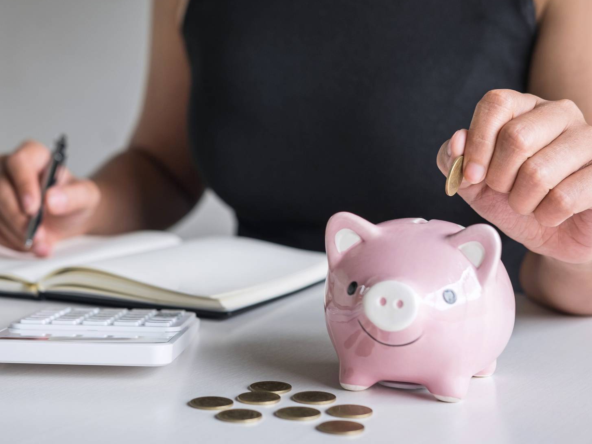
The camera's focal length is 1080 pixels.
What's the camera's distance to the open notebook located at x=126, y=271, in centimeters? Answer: 70.6 cm
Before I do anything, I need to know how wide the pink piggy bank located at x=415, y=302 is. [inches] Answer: 3.7 in
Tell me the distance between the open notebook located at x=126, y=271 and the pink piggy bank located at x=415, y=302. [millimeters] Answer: 252 mm
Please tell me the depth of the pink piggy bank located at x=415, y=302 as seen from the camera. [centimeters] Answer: 51.1 cm
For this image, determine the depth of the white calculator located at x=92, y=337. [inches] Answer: 22.6 in
